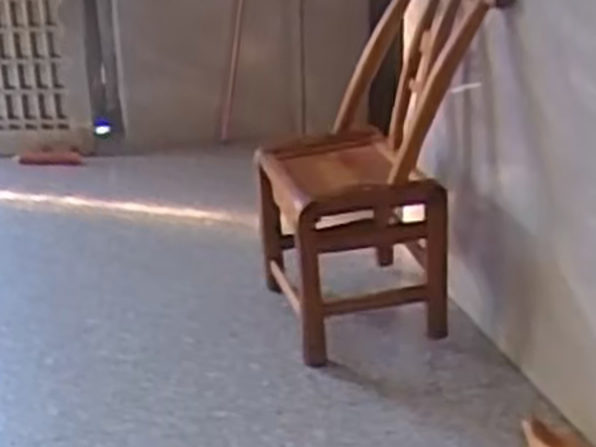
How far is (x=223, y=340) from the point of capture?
1683mm

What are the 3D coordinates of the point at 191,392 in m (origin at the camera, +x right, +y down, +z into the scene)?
(-0.173, 0.274, 1.542)

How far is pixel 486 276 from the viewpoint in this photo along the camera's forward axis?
153.9 centimetres

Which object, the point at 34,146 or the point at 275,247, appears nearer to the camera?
the point at 275,247

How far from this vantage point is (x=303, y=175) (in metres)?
1.648

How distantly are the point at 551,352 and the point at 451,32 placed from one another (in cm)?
51.9

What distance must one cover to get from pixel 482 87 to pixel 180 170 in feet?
3.828

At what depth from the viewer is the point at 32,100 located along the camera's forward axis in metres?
2.403

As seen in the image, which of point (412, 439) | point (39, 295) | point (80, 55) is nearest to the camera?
point (412, 439)

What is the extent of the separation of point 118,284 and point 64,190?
2.194 ft

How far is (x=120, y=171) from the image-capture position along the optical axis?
2.547 meters

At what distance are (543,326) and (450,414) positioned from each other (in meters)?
0.195

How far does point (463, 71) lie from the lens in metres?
1.602

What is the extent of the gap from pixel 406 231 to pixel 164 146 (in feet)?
3.737

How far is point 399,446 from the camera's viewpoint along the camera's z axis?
1435 mm

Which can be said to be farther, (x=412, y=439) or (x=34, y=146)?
(x=34, y=146)

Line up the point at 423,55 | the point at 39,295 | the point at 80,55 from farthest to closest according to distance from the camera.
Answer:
the point at 80,55 > the point at 39,295 > the point at 423,55

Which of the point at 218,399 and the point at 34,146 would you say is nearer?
the point at 218,399

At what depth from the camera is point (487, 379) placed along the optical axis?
158.7cm

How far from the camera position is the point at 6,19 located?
229.1 cm

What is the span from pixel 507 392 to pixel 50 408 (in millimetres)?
717

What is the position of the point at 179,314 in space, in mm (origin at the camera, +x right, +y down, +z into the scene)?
(-221, 169, 1764)

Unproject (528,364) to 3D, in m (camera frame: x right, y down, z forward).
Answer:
(0.355, 0.220, 1.558)
